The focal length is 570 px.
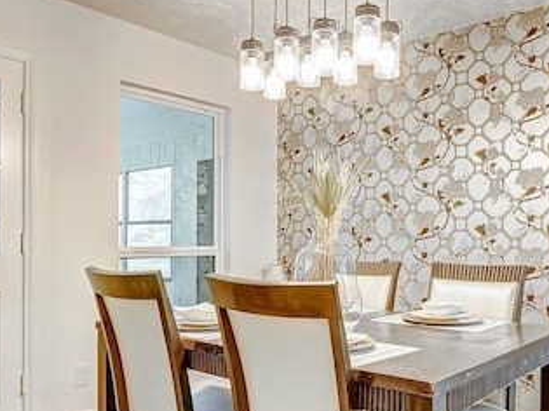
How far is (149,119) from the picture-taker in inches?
148

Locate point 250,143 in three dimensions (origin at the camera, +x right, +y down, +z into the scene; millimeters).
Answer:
(-157, -434, 4184)

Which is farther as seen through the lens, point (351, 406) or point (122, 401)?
point (122, 401)

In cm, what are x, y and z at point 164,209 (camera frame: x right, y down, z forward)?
(-69, 4, 378)

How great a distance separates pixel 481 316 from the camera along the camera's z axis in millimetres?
2307

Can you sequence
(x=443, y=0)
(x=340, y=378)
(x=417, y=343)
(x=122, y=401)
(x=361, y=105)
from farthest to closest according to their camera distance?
(x=361, y=105)
(x=443, y=0)
(x=122, y=401)
(x=417, y=343)
(x=340, y=378)

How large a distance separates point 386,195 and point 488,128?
30.9 inches

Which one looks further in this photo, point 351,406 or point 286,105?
point 286,105

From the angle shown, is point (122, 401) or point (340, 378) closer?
point (340, 378)

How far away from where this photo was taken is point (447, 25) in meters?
3.27

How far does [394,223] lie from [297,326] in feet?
7.68

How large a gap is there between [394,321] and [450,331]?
1.02ft

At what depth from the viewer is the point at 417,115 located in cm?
349

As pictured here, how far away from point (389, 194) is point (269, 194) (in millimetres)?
1027

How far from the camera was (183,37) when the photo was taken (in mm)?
3719

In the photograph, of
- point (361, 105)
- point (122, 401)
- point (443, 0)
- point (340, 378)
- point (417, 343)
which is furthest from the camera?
point (361, 105)

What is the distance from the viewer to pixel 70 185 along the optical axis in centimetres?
323

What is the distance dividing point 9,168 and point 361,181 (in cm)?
202

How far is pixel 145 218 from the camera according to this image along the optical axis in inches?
144

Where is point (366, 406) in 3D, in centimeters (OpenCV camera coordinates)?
(23, 49, 133)

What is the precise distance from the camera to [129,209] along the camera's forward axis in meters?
3.59

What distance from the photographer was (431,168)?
339 centimetres

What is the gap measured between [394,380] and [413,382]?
0.05 meters
